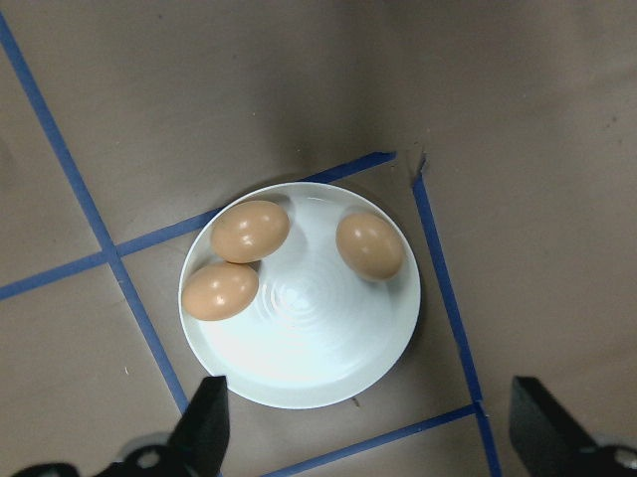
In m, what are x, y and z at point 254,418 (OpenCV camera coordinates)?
(-0.058, 0.153, 0.392)

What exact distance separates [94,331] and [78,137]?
0.150 meters

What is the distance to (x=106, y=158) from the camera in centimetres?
33.2

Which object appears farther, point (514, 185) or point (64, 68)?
point (514, 185)

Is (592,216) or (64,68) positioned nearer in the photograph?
(64,68)

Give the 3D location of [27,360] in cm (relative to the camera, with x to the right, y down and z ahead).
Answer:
(-23.5, 9.7, 36.5)

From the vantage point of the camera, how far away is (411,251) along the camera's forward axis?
0.347 m

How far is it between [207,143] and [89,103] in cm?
8.5

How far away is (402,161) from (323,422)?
9.08 inches

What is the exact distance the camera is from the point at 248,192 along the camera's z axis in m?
0.344

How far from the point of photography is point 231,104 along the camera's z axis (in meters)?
0.328

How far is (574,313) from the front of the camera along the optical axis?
0.387 m

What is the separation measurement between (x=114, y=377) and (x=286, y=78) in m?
0.272

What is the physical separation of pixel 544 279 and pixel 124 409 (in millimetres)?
363

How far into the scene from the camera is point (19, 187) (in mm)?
332

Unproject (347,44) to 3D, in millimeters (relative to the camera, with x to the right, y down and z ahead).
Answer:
(18, -137, 324)

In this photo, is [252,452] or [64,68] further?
[252,452]

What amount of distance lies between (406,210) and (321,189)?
0.070 meters

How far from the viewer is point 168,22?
31.3cm

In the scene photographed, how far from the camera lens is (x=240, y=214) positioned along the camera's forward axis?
32.0cm

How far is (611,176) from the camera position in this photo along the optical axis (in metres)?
0.360
